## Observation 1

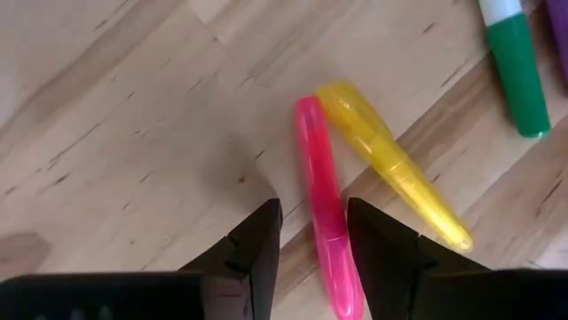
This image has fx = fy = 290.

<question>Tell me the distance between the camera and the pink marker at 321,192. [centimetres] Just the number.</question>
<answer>10.5</answer>
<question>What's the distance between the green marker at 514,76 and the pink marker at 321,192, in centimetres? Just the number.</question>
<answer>8.7</answer>
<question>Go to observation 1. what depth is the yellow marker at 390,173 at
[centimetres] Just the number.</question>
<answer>10.8</answer>
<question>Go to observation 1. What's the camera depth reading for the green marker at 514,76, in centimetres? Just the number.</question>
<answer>10.9</answer>
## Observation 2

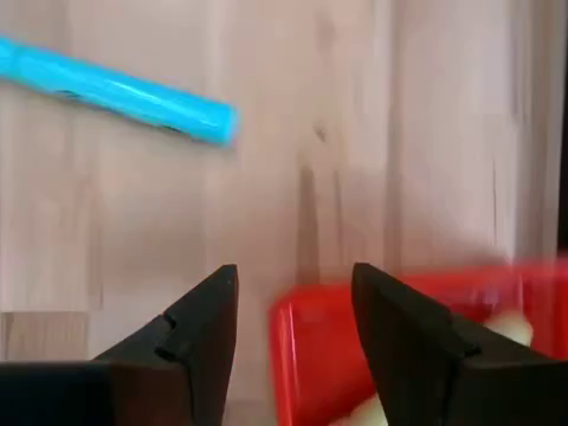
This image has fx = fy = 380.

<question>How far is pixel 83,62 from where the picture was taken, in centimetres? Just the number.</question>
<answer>15.0</answer>
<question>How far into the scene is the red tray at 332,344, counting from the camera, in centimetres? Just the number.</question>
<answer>18.4</answer>
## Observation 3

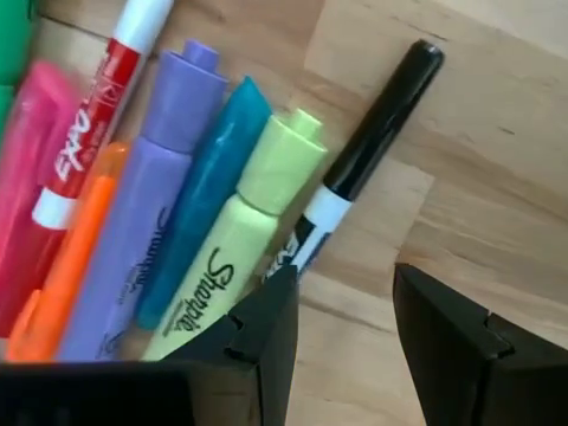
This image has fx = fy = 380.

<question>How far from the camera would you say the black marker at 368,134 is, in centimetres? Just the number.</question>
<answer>10.6</answer>
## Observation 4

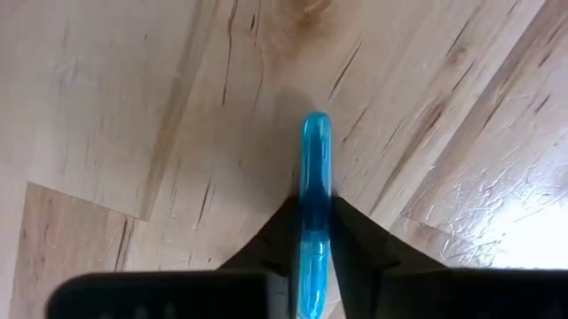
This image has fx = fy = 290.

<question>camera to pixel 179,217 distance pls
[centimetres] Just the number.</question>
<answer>10.4</answer>
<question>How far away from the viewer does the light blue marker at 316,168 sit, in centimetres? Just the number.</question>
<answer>9.4</answer>
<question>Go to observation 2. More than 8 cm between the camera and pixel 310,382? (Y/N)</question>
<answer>Y</answer>
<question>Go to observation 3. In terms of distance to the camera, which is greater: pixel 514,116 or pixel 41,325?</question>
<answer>pixel 41,325</answer>
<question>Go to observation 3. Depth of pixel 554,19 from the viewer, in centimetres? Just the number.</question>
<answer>9.7</answer>
